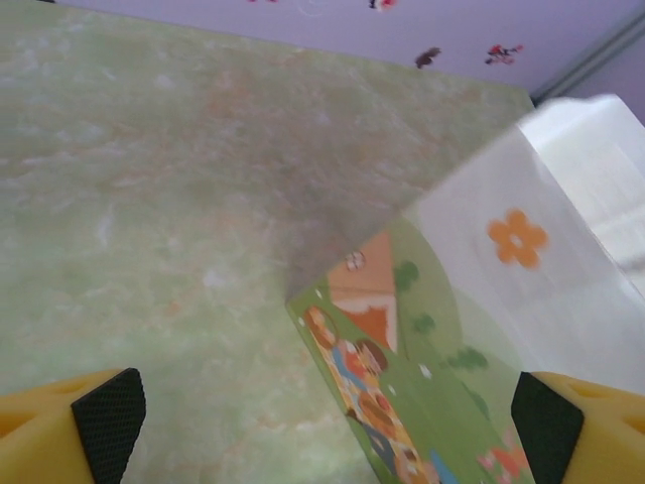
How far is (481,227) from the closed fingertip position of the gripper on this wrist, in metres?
0.12

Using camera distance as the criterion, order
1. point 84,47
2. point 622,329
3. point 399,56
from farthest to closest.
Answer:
point 399,56
point 84,47
point 622,329

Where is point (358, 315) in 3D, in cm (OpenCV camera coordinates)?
(2.5, 5.2, 28.3)

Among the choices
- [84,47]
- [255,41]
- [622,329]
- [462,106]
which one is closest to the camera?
[622,329]

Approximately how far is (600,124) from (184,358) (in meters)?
0.33

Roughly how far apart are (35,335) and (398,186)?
0.40 meters

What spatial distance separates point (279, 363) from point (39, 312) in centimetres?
18.9

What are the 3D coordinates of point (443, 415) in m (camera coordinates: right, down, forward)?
(0.077, 0.110, 0.249)

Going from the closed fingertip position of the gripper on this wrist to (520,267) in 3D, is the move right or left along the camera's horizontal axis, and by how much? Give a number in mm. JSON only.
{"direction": "right", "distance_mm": 85}

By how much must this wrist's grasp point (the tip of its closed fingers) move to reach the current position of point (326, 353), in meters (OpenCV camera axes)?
(0.002, 0.067, 0.249)

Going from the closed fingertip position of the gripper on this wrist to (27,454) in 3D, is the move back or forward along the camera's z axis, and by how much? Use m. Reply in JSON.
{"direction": "back", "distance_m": 0.035}

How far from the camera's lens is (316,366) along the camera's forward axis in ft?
1.18

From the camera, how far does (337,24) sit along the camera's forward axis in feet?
1.66

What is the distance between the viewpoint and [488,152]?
0.17 meters

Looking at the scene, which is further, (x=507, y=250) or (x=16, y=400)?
(x=507, y=250)

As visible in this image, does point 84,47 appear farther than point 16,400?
Yes

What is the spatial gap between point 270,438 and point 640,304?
275 mm

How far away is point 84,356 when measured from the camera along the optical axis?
0.29 m

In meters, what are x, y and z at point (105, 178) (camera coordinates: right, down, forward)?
(-0.192, -0.055, 0.348)

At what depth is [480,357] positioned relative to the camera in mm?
209

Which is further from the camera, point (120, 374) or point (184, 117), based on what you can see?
point (184, 117)

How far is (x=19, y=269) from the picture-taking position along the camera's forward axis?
0.29 meters

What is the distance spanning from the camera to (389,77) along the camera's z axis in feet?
1.90

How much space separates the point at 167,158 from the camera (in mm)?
381

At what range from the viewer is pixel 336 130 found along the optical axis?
1.607 feet

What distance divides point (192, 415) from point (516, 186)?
27.9cm

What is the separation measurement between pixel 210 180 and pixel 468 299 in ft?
0.92
